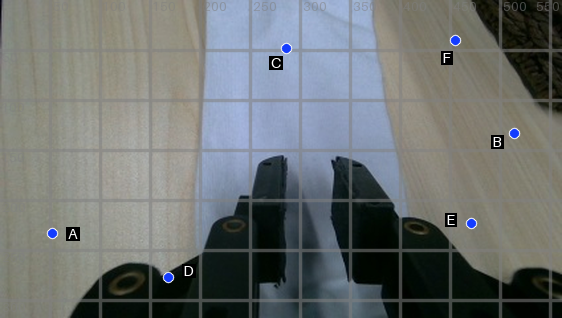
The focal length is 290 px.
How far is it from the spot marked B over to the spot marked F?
About 55mm

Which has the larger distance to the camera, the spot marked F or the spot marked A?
The spot marked F

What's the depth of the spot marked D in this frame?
About 62mm

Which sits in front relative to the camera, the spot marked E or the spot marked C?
The spot marked E

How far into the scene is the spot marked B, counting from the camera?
About 132mm

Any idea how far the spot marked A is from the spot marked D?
About 71mm

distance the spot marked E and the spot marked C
About 111mm

